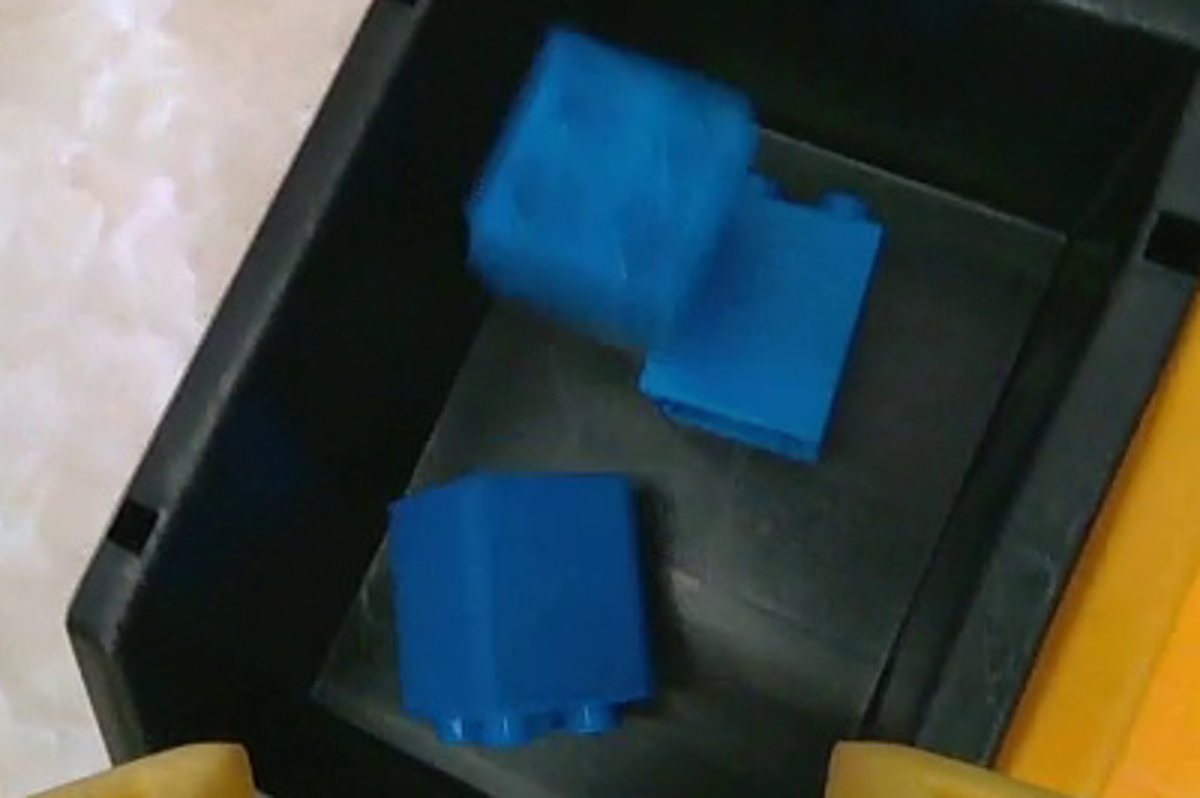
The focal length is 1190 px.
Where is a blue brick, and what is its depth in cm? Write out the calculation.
Pixel: (514, 568)
Opposite edges: (509, 475), (530, 738)
Apparent size = sqrt((530 - 509)^2 + (738 - 475)^2) = 264 px
Real size ≈ 4.5 cm
Distance from the camera = focal length * real size / apparent size = 1190 * 4.5 / 264 = 20.3 cm
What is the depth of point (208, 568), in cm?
18.1
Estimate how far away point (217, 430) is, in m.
0.170
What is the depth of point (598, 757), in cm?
22.2
